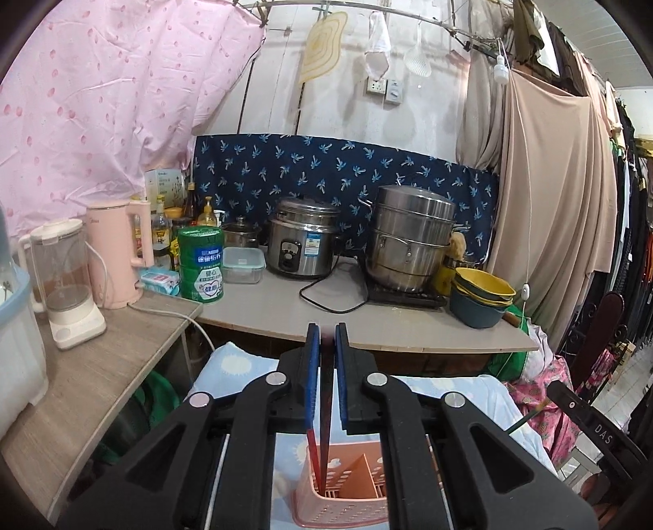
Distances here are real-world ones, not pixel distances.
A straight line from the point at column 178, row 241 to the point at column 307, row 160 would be 25.4 inches long.
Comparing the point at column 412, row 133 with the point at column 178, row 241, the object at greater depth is the point at column 412, row 133.
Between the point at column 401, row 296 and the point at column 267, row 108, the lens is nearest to the point at column 401, row 296.
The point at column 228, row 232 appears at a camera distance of 36.7 inches.
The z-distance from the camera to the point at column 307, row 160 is 38.9 inches.
